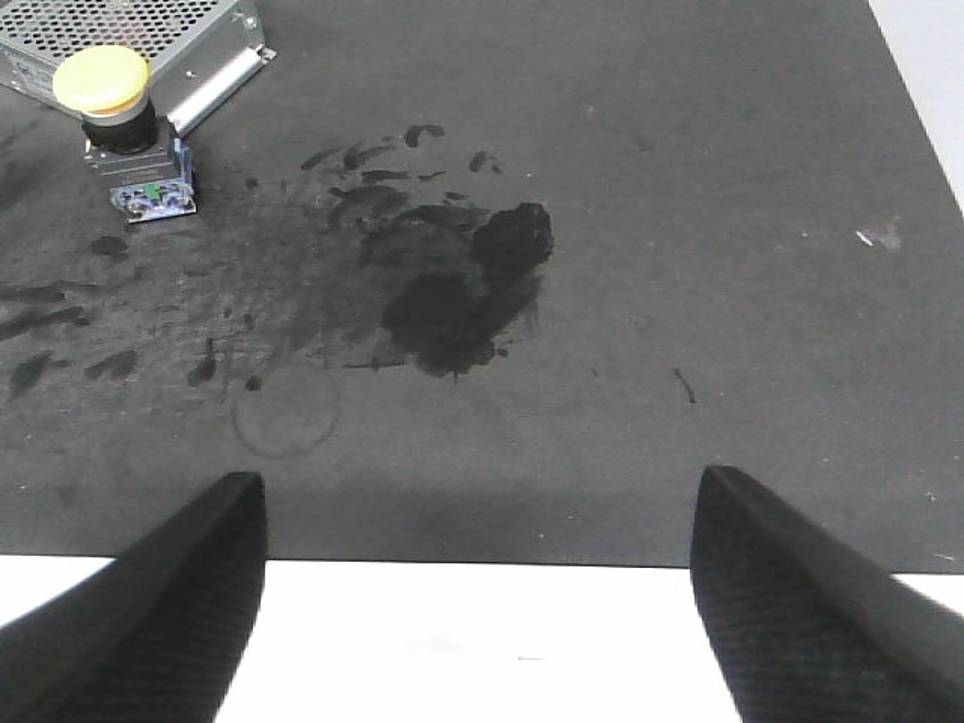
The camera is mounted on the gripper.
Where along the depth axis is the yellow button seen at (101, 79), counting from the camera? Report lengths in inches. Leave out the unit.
12.4
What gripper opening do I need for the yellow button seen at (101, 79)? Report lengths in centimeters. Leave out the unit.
3.8
